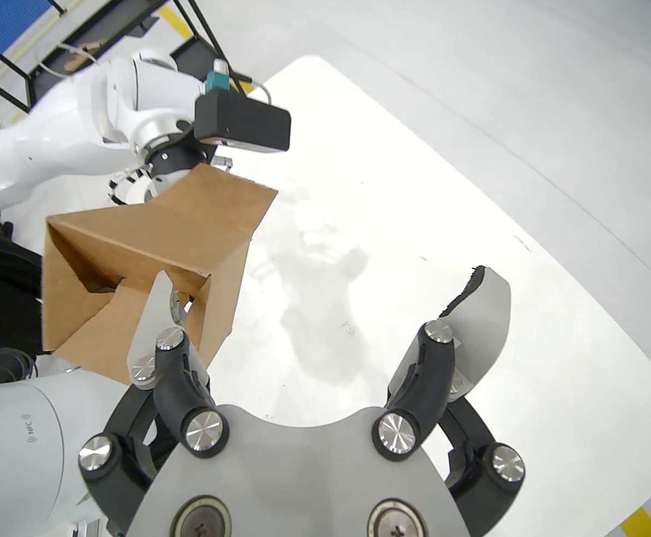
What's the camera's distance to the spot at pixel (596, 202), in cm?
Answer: Maybe 101.4 cm.
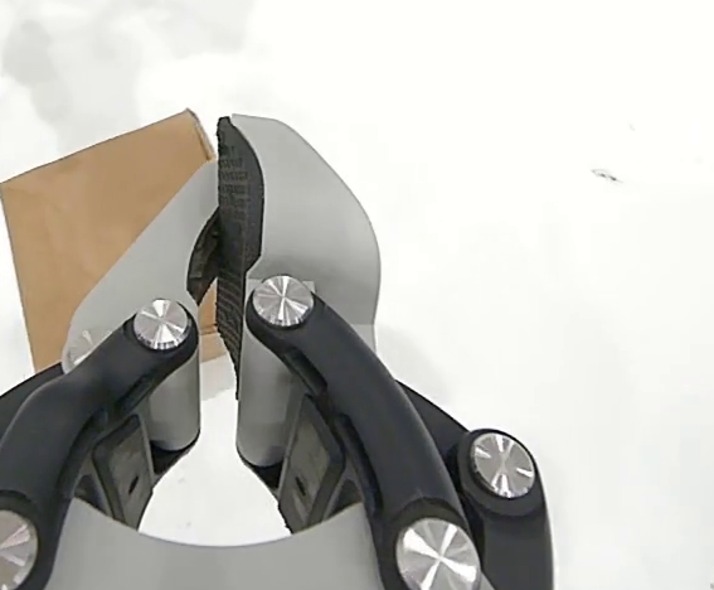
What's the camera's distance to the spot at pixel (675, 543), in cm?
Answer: Maybe 26.6 cm.
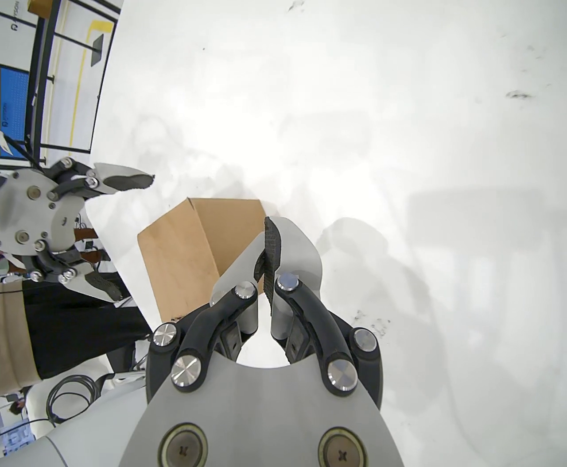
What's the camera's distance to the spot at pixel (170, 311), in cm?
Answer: Maybe 16.5 cm.
